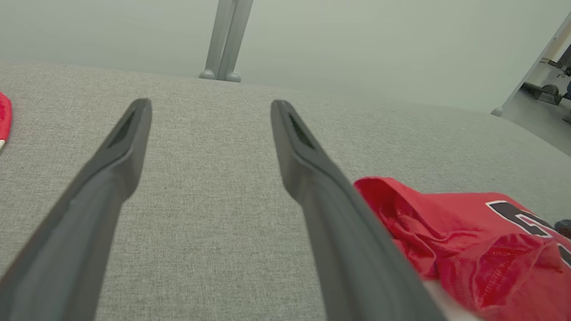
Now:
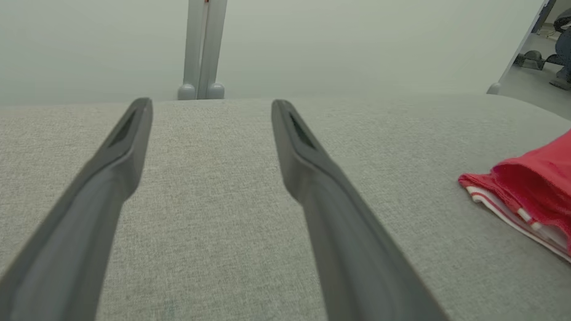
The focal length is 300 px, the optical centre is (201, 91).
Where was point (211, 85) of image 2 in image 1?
[230, 74]
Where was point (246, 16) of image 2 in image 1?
[268, 16]
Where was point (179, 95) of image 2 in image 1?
[200, 78]
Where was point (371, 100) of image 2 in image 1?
[367, 98]
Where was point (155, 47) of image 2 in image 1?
[185, 33]
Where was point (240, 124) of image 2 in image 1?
[252, 100]
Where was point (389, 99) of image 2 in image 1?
[383, 99]
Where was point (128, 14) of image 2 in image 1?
[165, 2]
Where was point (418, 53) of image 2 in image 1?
[425, 67]
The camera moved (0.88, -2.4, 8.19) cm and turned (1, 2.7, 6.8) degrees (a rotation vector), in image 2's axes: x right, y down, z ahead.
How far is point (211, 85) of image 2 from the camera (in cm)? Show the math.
Same point in image 1: (230, 74)
Lens distortion: small
Without the rotation = (230, 74) rotated by (-1, -2.7, -6.8) degrees = (214, 77)
Parallax in y = 77 - 85 = -8 px, too small to triangulate
Estimated depth ≈ 70.1 cm
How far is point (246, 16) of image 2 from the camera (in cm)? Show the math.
Same point in image 1: (268, 16)
Lens distortion: small
Without the rotation = (268, 16) rotated by (-1, -2.7, -6.8) degrees = (244, 16)
Parallax in x = 244 - 246 = -2 px, too small to triangulate
Estimated depth ≈ 63.7 cm
